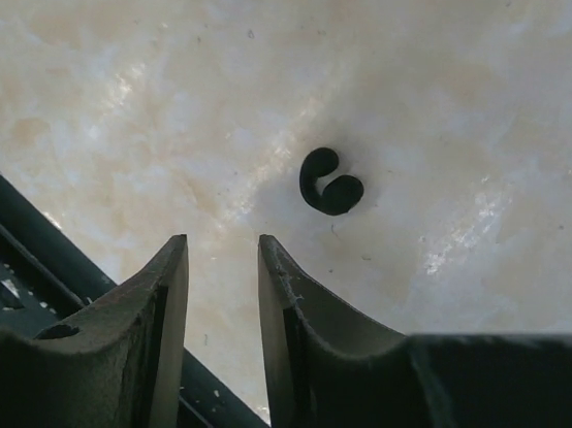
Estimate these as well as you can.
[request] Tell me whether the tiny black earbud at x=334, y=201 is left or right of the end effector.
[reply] Confirmed: right.
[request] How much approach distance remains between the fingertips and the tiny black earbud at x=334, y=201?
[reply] The tiny black earbud at x=334, y=201: 2.7 centimetres.
